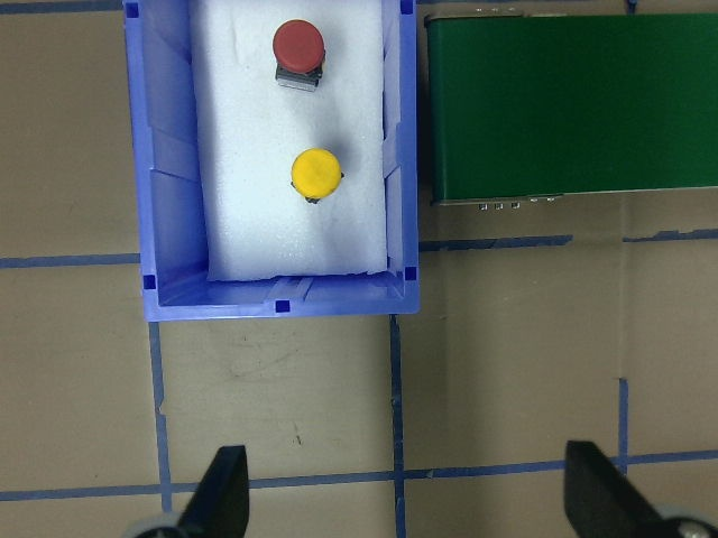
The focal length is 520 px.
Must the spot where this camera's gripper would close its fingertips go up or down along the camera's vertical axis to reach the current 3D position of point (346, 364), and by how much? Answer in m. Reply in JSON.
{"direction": "down", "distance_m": 0.039}

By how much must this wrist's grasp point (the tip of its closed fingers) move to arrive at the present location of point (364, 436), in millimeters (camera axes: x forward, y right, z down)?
(367, -12, 113)

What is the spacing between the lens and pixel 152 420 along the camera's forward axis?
20.24 inches

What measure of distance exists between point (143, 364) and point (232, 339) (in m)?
0.091

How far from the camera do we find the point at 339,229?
48.2 cm

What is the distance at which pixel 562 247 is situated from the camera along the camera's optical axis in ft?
1.705

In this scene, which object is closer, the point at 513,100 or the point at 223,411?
the point at 513,100

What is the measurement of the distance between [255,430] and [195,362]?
0.091m

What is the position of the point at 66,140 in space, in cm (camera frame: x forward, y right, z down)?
(48.3, -27.7, -11.9)

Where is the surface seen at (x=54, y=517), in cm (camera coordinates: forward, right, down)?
(51.9, -31.1, 25.1)

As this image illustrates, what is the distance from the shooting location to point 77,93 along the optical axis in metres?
0.479

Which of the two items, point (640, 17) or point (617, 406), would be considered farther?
point (617, 406)

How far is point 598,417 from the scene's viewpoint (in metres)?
0.540

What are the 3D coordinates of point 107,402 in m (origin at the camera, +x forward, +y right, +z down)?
(0.510, -0.253, 0.133)

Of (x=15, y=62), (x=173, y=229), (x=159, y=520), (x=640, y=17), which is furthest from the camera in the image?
(x=159, y=520)

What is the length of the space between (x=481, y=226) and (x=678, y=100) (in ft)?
0.647

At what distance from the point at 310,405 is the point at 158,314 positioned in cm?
20.8

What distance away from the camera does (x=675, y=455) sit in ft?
1.801

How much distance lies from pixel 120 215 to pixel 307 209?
0.180m

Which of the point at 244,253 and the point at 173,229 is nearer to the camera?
the point at 173,229

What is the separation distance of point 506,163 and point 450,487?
332 mm

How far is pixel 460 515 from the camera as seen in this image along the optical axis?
542 mm

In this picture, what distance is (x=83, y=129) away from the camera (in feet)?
1.584

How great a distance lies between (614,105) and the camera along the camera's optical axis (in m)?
0.443

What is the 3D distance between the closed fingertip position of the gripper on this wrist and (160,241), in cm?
28.1

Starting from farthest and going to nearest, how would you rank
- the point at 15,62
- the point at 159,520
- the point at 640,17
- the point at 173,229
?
1. the point at 159,520
2. the point at 15,62
3. the point at 640,17
4. the point at 173,229

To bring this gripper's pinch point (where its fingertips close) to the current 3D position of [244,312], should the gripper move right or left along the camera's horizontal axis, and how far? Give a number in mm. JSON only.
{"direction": "left", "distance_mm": 97}
